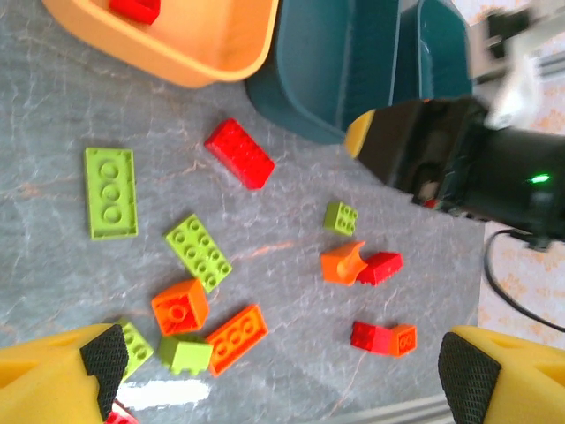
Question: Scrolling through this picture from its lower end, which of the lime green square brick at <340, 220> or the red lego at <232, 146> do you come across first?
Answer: the lime green square brick

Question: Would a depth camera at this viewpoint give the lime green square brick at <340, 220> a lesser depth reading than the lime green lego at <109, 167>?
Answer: no

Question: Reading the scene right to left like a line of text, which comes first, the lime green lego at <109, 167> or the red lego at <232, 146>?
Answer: the red lego

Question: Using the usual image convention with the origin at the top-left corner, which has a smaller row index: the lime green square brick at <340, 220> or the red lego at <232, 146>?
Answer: the red lego

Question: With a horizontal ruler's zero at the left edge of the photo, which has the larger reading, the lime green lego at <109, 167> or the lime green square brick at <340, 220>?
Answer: the lime green square brick

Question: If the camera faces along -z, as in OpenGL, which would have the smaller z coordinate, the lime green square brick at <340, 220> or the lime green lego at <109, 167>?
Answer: the lime green square brick

